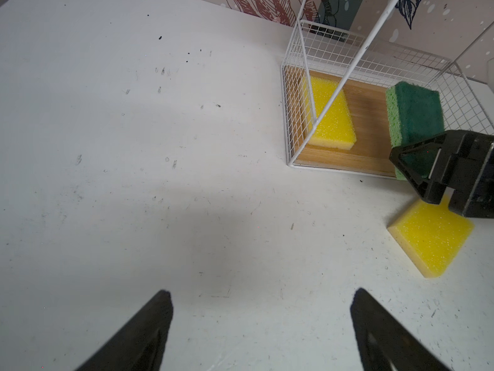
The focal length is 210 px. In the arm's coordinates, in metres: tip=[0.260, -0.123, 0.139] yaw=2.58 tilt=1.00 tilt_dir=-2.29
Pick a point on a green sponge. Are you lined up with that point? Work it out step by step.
Green sponge: at (412, 103)
Where the gripper would land, going straight down: (225, 304)
Gap right in the image ≈ 0.205 m
Gap up in the image ≈ 0.201 m
Image right, in the arm's axes = (cos(yaw), sin(yaw)) = (cos(2.58), sin(2.58)) = (-0.846, 0.533)
Image up, in the arm's axes = (-sin(yaw), cos(yaw)) = (-0.533, -0.846)
Move = gap right * image right + gap up * image up = 0.205 * (-0.846, 0.533) + 0.201 * (-0.533, -0.846) = (-0.281, -0.061) m
Target = tip + move = (0.260, -0.123) + (-0.281, -0.061) = (-0.021, -0.184) m
Length of the move = sqrt((-0.281)^2 + (-0.061)^2) = 0.288 m
Lined up (within 0.02 m)? 0.288 >= 0.02, so no
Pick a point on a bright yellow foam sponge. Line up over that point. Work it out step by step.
Bright yellow foam sponge: at (334, 134)
Where the gripper would land, going straight down: (225, 304)
Gap right in the image ≈ 0.132 m
Gap up in the image ≈ 0.190 m
Image right, in the arm's axes = (cos(yaw), sin(yaw)) = (cos(2.58), sin(2.58)) = (-0.846, 0.533)
Image up, in the arm's axes = (-sin(yaw), cos(yaw)) = (-0.533, -0.846)
Move = gap right * image right + gap up * image up = 0.132 * (-0.846, 0.533) + 0.190 * (-0.533, -0.846) = (-0.213, -0.090) m
Target = tip + move = (0.260, -0.123) + (-0.213, -0.090) = (0.047, -0.213) m
Length of the move = sqrt((-0.213)^2 + (-0.090)^2) = 0.231 m
Already lined up (within 0.02 m)? 0.231 >= 0.02, so no
